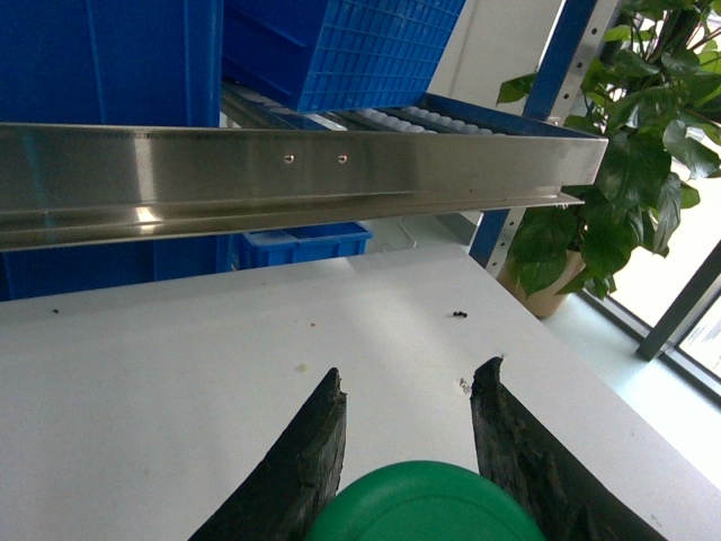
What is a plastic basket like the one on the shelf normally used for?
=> It is used for storing and carrying things.
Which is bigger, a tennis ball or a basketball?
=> A basketball is bigger than a tennis ball.
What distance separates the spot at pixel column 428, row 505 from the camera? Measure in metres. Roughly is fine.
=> 0.07 m.
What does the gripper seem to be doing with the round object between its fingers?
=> Holding or grasping it
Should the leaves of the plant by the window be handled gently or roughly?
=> Gently
